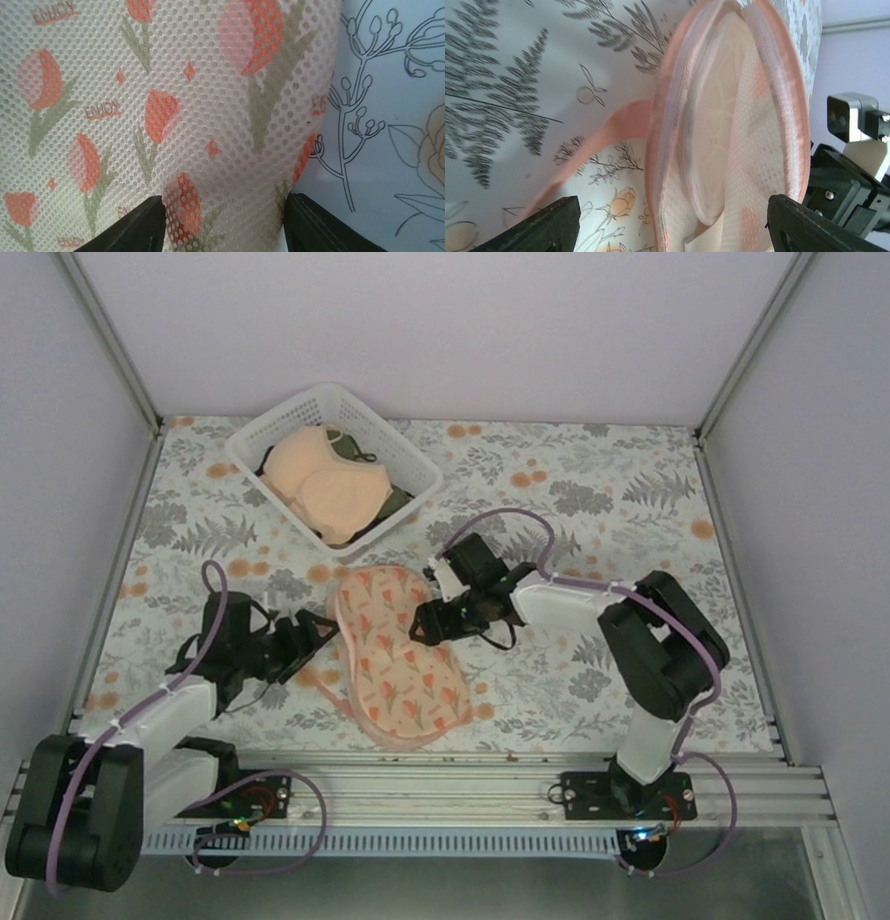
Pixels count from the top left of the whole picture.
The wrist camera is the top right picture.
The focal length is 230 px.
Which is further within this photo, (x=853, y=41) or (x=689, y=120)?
(x=853, y=41)

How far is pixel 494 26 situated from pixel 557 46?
0.070ft

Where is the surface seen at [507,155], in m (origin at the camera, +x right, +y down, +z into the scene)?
(-0.059, 0.011, 0.083)

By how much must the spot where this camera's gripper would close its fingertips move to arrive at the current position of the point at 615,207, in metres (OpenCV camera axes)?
(-0.032, 0.012, 0.032)

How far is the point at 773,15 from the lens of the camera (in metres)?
0.11

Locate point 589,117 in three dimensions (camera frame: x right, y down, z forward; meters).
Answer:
(-0.037, -0.004, 0.108)

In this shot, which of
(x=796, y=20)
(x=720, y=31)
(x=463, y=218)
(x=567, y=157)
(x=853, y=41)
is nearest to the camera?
(x=463, y=218)

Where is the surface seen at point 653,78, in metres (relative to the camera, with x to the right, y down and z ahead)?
(-0.009, -0.029, 0.139)

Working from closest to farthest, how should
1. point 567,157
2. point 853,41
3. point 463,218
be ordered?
point 463,218 < point 567,157 < point 853,41

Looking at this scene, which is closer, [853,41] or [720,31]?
[720,31]

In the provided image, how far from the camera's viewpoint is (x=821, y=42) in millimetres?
772

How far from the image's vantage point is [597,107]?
110mm

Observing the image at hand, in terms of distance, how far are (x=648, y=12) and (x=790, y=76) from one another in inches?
3.29

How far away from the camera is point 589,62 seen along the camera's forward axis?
104mm

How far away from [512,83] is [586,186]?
5.6 centimetres

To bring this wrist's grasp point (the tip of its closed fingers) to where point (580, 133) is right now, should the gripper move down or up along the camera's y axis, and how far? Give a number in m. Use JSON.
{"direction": "up", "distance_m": 0.031}

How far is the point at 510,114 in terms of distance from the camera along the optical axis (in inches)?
3.24

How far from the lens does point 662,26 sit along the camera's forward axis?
5.50 inches

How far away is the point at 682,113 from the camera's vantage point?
110 millimetres

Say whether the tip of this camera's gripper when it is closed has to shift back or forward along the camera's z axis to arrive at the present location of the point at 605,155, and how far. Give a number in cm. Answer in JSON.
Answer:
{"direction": "forward", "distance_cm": 2.2}

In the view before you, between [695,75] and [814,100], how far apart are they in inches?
30.74

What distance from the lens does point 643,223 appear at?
0.15 meters

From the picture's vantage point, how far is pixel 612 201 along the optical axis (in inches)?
4.92

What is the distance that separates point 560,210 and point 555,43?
0.07 metres

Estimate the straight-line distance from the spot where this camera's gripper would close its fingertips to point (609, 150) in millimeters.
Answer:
46

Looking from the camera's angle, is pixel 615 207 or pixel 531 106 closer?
pixel 531 106
